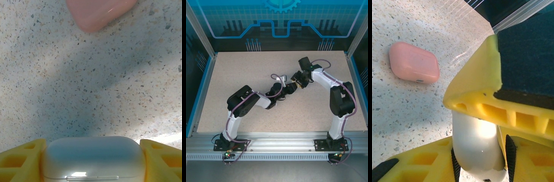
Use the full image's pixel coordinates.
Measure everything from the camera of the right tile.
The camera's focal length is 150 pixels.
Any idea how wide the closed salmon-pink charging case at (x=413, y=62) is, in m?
0.058 meters
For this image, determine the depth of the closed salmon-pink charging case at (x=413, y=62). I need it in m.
0.166 meters
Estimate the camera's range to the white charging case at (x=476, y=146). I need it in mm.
62 millimeters
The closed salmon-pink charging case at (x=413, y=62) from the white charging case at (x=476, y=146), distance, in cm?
13.7 centimeters
